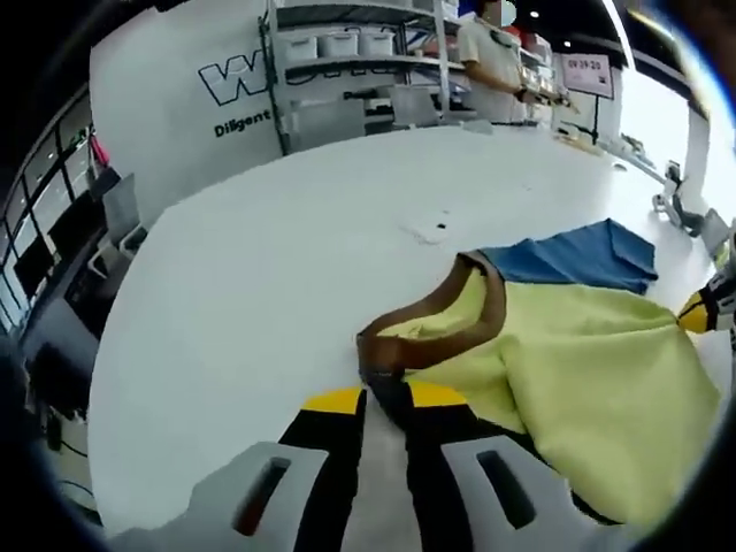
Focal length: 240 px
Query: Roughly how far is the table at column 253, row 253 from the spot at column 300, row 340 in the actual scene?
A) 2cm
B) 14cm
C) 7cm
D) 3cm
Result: B
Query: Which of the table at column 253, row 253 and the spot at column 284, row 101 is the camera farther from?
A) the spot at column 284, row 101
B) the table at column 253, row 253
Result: A
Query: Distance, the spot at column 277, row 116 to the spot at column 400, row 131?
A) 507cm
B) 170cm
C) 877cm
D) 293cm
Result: B
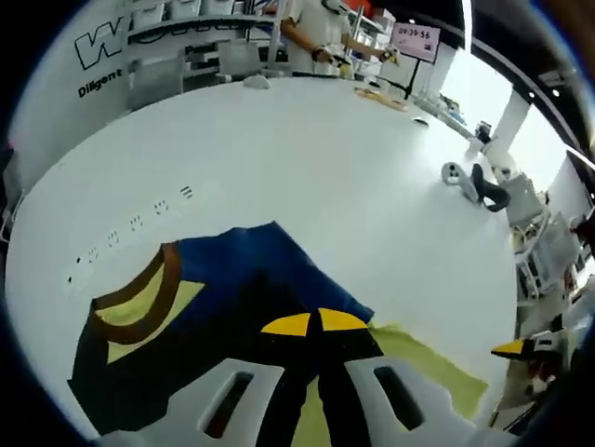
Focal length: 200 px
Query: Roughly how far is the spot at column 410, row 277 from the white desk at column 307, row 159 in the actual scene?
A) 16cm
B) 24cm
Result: B
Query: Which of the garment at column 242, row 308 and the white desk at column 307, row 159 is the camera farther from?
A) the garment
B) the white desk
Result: B
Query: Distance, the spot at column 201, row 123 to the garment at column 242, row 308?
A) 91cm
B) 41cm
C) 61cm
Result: B
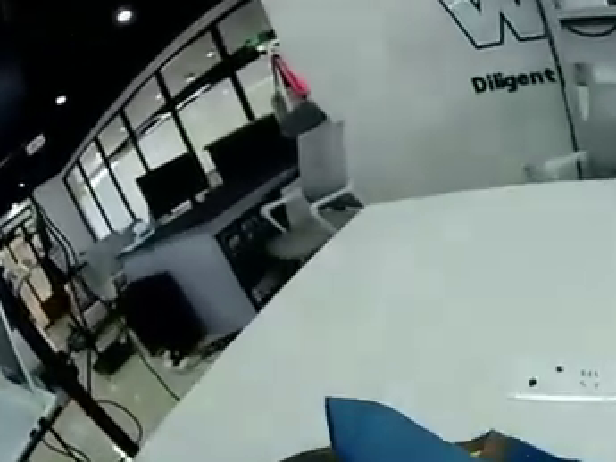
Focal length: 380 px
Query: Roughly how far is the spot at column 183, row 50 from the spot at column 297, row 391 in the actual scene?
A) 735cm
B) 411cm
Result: B
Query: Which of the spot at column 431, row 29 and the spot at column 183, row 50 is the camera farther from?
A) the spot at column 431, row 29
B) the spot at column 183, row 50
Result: B
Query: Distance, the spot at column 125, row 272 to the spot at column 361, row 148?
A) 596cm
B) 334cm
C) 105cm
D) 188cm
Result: D
